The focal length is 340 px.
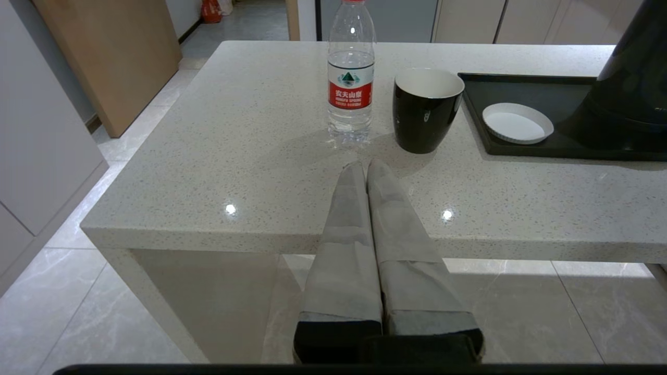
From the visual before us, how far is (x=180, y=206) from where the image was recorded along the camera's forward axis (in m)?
0.411

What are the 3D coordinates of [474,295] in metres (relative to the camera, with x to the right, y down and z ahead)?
(0.503, 0.362, 1.204)

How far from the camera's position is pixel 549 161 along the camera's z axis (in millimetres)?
483

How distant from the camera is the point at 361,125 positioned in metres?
0.489

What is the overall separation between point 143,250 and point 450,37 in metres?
1.841

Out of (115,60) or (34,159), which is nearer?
(34,159)

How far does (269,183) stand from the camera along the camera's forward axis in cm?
44.4

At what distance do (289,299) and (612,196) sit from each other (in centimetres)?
95.4

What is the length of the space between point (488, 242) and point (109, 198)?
18.07 inches

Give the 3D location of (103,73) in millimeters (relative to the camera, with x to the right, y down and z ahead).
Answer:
(-1234, -647, 1801)

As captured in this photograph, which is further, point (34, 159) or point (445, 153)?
point (34, 159)

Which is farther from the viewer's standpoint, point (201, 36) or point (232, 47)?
point (201, 36)

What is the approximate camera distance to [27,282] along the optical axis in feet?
4.020

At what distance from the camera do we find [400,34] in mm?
1784

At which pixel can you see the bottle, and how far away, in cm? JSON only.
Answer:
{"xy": [350, 78], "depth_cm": 43.6}

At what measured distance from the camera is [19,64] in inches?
48.83

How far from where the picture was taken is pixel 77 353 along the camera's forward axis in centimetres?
105.0

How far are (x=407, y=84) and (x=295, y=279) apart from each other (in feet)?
2.929
